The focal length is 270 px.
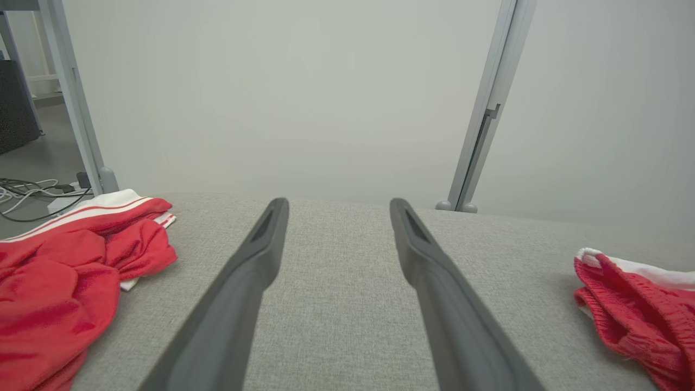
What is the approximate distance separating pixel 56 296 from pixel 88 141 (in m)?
0.828

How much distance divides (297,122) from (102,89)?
0.496 metres

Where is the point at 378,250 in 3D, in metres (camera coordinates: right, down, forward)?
(0.036, 0.069, 0.309)

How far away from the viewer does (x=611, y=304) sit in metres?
0.204

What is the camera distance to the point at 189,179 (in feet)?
2.403

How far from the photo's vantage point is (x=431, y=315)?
2.69 inches

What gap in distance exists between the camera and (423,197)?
719mm

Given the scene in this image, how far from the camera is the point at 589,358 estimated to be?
202 millimetres

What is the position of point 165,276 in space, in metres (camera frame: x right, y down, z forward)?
(-0.175, 0.083, 0.251)

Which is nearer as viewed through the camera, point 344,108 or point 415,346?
point 415,346

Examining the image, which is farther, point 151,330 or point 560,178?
point 560,178

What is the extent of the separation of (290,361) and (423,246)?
0.540 feet

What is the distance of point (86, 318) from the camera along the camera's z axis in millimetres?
183

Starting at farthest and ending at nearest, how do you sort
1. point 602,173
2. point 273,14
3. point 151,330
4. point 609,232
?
point 602,173, point 273,14, point 609,232, point 151,330

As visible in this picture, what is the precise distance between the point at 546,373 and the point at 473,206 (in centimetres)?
56.8

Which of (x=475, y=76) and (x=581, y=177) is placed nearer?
(x=475, y=76)

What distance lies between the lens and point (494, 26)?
1.770 feet

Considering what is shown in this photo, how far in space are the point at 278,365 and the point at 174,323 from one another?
0.094m

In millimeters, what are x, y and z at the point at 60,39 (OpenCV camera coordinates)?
(-695, -368, 591)

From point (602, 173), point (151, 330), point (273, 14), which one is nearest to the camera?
point (151, 330)

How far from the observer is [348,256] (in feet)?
0.965

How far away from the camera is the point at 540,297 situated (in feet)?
0.843

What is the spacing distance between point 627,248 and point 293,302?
466 millimetres
